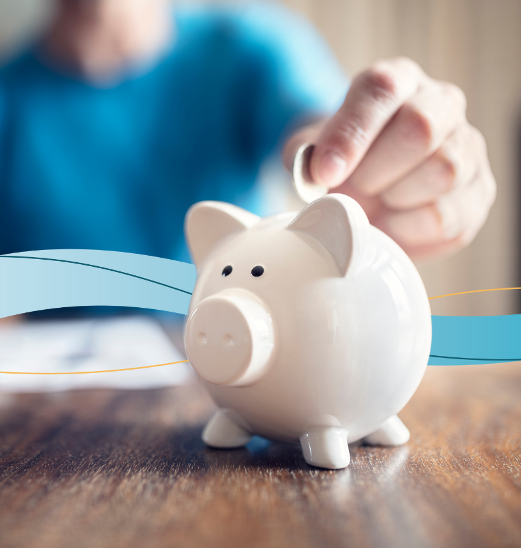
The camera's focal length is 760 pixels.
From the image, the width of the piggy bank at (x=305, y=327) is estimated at 101 mm.
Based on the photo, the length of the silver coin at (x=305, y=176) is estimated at 25 mm.
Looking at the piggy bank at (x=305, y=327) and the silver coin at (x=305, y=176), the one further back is the silver coin.
